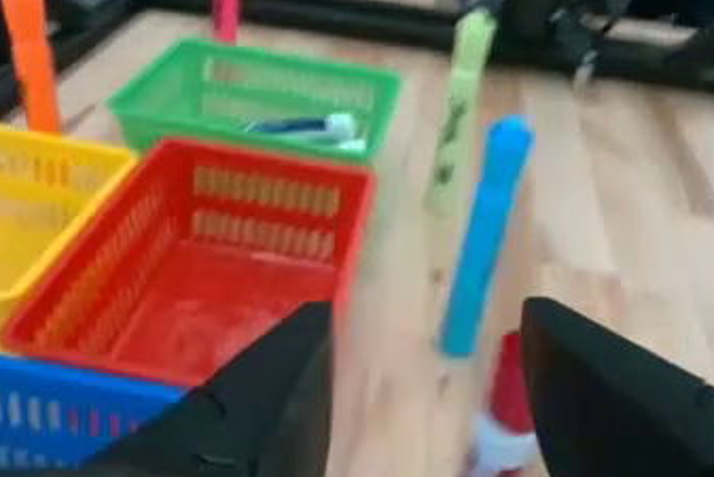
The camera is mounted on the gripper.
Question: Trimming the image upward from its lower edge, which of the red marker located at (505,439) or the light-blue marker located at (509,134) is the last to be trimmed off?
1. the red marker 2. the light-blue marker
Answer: 2

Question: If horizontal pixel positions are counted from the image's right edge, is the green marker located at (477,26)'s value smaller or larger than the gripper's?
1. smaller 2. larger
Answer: 1

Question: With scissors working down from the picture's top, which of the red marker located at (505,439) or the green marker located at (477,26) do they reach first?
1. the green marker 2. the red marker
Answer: 1

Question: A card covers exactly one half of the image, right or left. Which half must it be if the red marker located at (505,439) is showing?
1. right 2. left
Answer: 2

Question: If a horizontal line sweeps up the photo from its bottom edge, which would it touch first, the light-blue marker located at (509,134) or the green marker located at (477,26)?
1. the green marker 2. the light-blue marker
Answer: 2

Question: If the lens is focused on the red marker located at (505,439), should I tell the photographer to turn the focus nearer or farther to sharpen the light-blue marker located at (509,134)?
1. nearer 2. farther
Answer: 2

